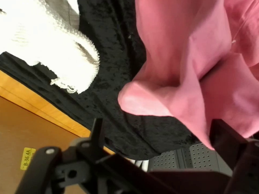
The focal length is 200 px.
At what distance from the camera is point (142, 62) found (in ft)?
1.053

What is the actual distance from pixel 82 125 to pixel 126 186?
433 millimetres

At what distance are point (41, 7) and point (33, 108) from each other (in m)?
0.310

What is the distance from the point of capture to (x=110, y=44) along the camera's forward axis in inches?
12.12

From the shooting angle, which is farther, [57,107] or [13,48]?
[57,107]

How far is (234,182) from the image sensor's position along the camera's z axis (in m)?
0.078

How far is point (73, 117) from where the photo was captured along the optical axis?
1.497ft

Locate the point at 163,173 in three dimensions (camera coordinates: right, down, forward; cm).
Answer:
(1.6, 3.6, 9.4)

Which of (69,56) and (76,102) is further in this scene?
(76,102)

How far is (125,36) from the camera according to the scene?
29.2 centimetres

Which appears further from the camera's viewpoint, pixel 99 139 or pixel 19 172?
pixel 19 172

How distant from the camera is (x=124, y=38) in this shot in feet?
0.968

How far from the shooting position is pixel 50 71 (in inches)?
14.43

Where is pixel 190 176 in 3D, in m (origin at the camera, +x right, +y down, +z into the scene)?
(0.028, 0.037, 0.093)

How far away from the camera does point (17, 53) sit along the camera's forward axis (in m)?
0.285

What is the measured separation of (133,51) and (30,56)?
159 mm

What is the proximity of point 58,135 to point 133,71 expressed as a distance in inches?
11.29
